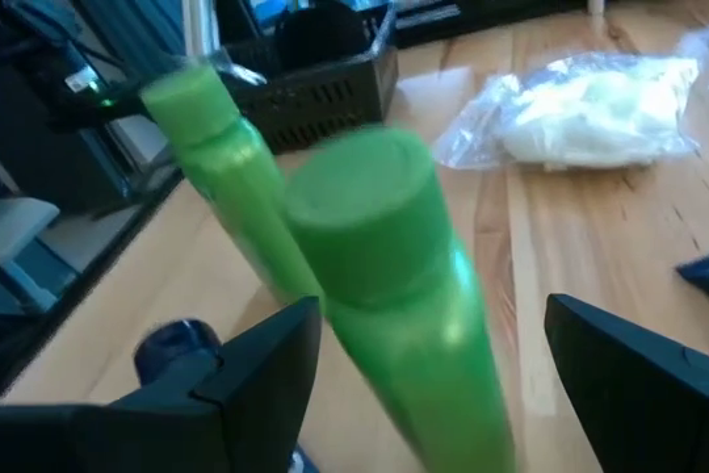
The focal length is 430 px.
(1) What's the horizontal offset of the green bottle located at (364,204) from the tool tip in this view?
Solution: 1.5 centimeters to the left, more or less.
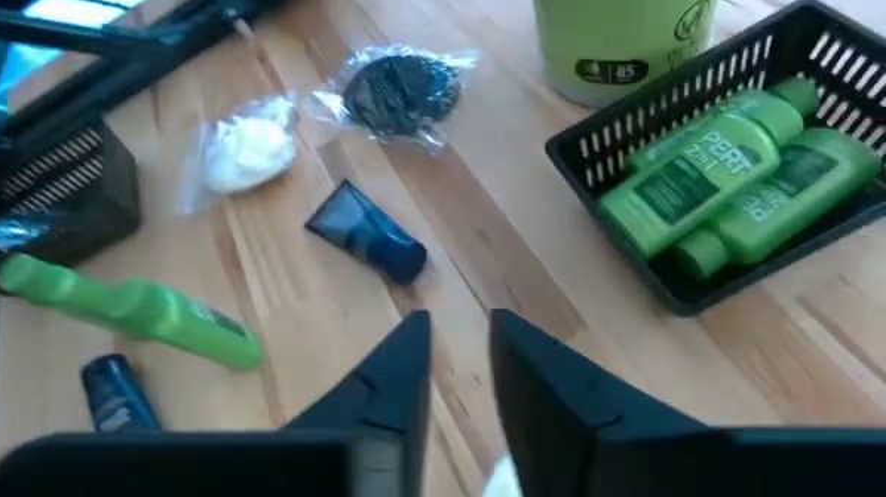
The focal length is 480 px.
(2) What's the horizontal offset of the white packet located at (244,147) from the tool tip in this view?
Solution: 14.7 centimeters to the left, more or less.
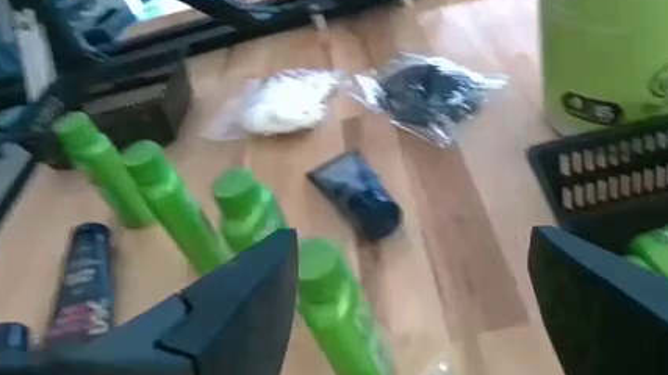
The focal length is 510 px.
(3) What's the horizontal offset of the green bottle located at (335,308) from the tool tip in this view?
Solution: 2.7 centimeters to the left, more or less.
